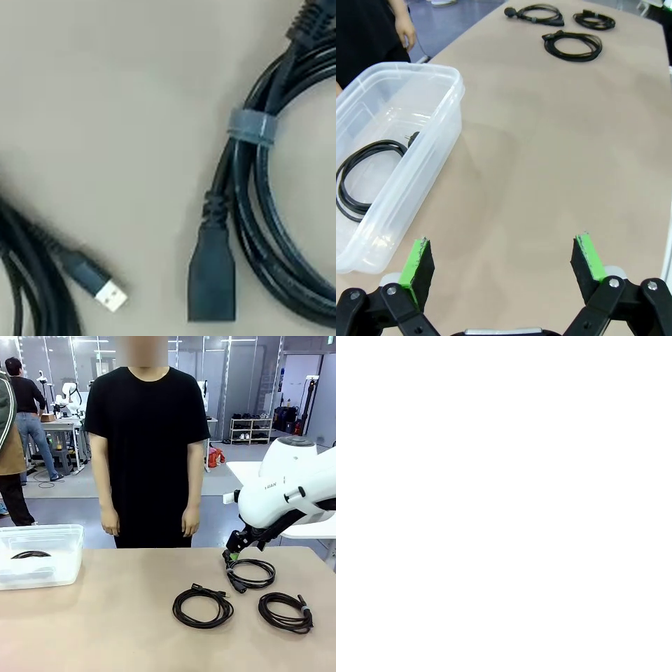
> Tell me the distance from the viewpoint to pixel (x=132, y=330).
27.0cm
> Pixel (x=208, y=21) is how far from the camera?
26.8cm
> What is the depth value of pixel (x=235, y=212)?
26.1cm
